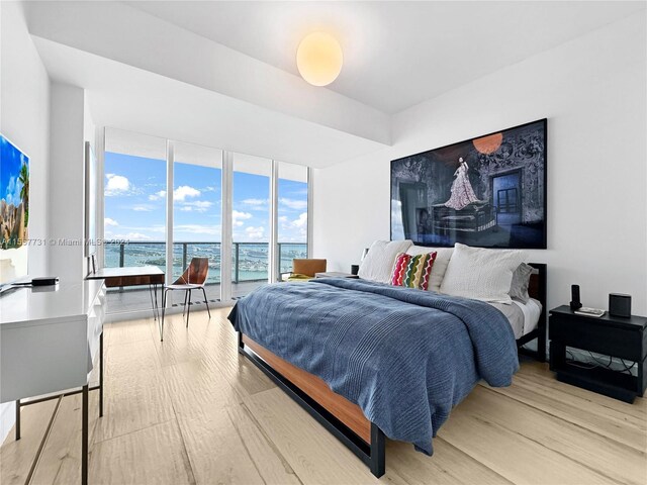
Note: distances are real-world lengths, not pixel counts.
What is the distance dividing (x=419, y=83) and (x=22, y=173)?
138 inches

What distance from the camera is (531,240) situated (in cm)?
285

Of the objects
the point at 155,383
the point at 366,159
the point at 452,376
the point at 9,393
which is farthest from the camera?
the point at 366,159

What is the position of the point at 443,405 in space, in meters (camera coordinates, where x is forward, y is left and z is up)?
(1.44, -0.56, -0.76)

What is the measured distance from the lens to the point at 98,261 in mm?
3758

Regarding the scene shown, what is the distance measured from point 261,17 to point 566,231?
3072 millimetres

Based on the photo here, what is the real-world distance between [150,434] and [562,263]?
3.27 meters

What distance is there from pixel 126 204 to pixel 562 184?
15.9 feet

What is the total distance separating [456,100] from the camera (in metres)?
3.47

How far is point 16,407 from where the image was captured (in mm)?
1614

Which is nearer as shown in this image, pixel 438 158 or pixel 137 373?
pixel 137 373

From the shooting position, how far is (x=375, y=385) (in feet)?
4.45

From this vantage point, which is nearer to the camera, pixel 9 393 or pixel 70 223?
pixel 9 393

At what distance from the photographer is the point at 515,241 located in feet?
9.67

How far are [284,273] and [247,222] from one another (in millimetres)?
1021

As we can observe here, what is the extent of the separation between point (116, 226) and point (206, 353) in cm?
230

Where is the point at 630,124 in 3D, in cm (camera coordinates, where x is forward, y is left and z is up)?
(234, -231, 89)

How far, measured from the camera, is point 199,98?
9.35 ft

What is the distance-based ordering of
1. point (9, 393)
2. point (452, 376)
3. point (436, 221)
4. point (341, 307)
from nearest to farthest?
1. point (9, 393)
2. point (452, 376)
3. point (341, 307)
4. point (436, 221)

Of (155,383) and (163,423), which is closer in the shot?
(163,423)

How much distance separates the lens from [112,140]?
3.99 m

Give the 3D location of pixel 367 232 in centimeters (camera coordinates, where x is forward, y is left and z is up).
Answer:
(457, -65, 14)

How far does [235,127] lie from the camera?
3555mm
